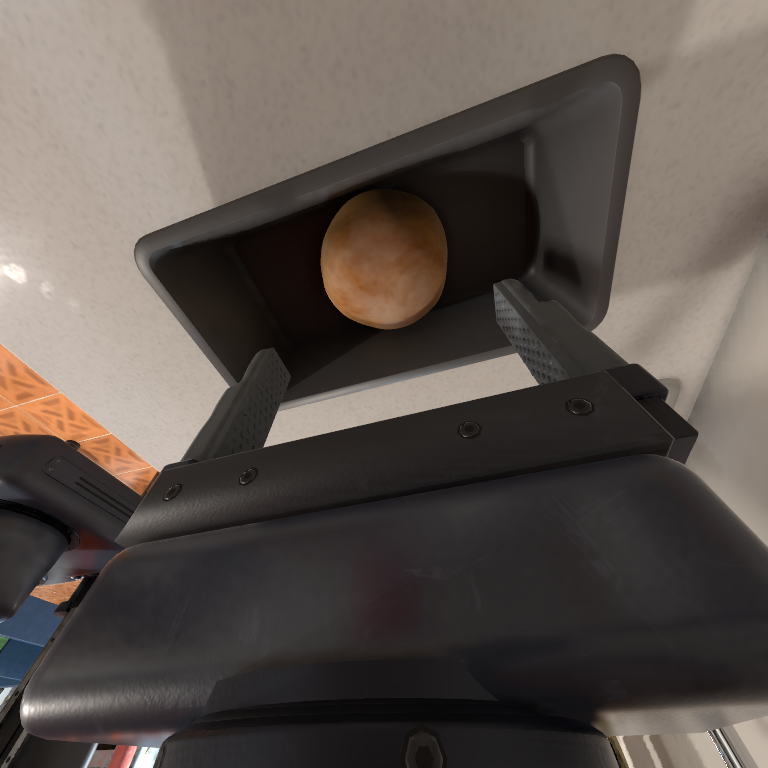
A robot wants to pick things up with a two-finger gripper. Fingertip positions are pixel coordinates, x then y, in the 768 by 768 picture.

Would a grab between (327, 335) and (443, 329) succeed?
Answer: No

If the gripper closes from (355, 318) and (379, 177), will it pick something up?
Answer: No

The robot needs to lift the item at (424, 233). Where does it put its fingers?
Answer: [[317, 261], [452, 260]]

